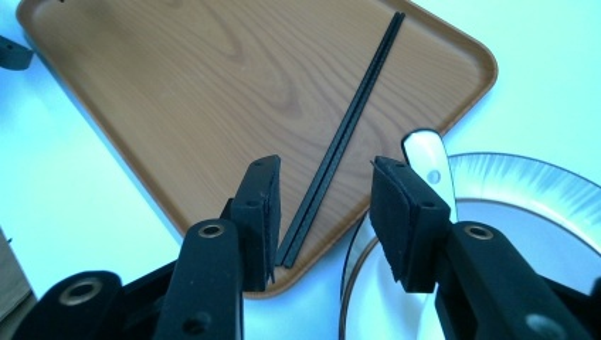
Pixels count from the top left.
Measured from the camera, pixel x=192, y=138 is 0.24 meters away.
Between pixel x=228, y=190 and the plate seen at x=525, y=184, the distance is 0.19 meters.
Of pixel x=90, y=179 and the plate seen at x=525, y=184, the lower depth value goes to the plate seen at x=525, y=184.
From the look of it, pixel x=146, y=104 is 0.25 meters from the camera.
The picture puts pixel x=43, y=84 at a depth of 0.27 meters.
